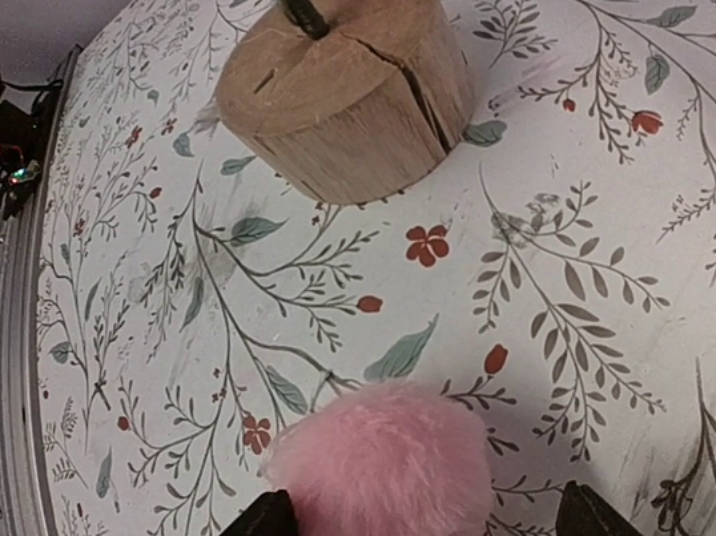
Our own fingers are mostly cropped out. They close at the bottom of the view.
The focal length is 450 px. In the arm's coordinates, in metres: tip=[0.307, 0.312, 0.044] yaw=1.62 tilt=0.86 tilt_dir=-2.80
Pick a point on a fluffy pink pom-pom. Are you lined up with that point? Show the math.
Fluffy pink pom-pom: at (383, 484)
Going straight down, the gripper lands at: (424, 514)
Offset right in the picture ≈ -0.007 m
Offset up in the picture ≈ 0.007 m
Picture right, in the arm's axes = (cos(yaw), sin(yaw)) = (cos(1.62), sin(1.62)) = (-0.049, 0.999)
Picture up, in the arm's axes = (-sin(yaw), cos(yaw)) = (-0.999, -0.049)
Move = offset right * picture right + offset up * picture up = -0.007 * (-0.049, 0.999) + 0.007 * (-0.999, -0.049) = (-0.007, -0.007) m
Target = tip + move = (0.307, 0.312) + (-0.007, -0.007) = (0.300, 0.305) m
Distance to move = sqrt((-0.007)^2 + (-0.007)^2) = 0.010 m
Lined up (within 0.02 m)? 0.010 < 0.02, so yes
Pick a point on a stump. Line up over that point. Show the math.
Stump: at (344, 79)
Going straight down, the gripper lands at: (424, 514)
Offset right in the picture ≈ -0.018 m
Offset up in the picture ≈ 0.122 m
Picture right, in the arm's axes = (cos(yaw), sin(yaw)) = (cos(1.62), sin(1.62)) = (-0.049, 0.999)
Picture up, in the arm's axes = (-sin(yaw), cos(yaw)) = (-0.999, -0.049)
Move = offset right * picture right + offset up * picture up = -0.018 * (-0.049, 0.999) + 0.122 * (-0.999, -0.049) = (-0.121, -0.024) m
Target = tip + move = (0.307, 0.312) + (-0.121, -0.024) = (0.186, 0.288) m
Distance to move = sqrt((-0.121)^2 + (-0.024)^2) = 0.123 m
Lined up to begin with (within 0.02 m)? 0.123 >= 0.02, so no
